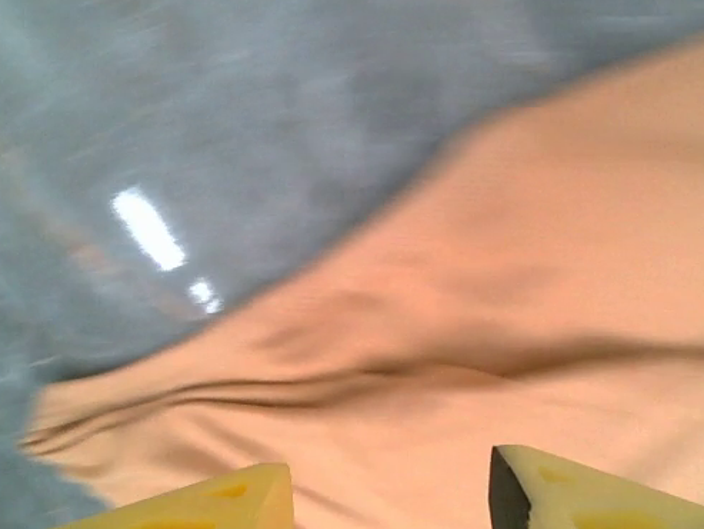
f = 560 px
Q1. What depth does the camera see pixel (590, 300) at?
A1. Approximately 17.2 centimetres.

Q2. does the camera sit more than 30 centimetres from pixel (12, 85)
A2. No.

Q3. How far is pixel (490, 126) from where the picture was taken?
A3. Approximately 16.1 centimetres.

